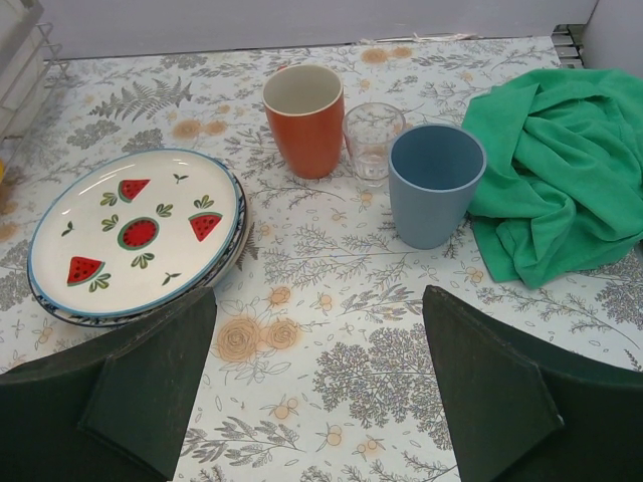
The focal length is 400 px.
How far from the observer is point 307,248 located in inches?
16.10

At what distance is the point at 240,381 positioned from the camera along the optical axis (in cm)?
34.2

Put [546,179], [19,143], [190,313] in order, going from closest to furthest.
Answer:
[190,313] → [546,179] → [19,143]

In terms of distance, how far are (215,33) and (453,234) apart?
51.2cm

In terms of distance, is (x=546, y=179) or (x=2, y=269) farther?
(x=2, y=269)

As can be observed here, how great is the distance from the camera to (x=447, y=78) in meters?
0.533

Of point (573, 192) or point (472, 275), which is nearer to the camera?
point (573, 192)

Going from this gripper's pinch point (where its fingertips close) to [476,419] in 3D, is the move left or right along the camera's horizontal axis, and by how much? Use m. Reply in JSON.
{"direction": "right", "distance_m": 0.040}

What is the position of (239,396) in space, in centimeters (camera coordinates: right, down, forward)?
(-7.0, 12.8, 33.5)

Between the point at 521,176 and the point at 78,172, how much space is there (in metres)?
0.523

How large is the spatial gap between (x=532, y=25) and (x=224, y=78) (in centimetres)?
47.0

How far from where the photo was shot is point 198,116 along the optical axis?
0.544 meters

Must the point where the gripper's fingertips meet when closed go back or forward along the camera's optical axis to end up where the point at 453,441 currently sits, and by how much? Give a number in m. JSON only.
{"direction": "back", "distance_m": 0.034}

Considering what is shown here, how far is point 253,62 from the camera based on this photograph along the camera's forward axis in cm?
60.2

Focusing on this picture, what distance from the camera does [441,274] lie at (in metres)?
0.377

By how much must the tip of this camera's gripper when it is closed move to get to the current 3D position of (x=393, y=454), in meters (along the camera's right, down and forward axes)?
(0.056, 0.141, 0.151)

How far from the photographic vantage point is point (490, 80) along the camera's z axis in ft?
1.715

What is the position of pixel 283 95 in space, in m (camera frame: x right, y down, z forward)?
(-0.040, -0.158, 0.416)

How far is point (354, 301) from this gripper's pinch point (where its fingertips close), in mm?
227

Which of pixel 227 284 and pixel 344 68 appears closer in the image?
pixel 227 284

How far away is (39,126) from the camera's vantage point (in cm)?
57.1

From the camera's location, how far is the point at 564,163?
33.4cm

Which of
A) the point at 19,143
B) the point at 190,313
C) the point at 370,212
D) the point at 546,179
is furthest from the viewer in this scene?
the point at 19,143

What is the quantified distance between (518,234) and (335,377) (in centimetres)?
20.4

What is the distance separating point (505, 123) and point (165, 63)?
523 millimetres

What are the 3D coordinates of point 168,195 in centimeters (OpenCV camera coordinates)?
(-16.4, -5.4, 42.0)

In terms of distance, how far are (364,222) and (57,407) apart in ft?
1.217
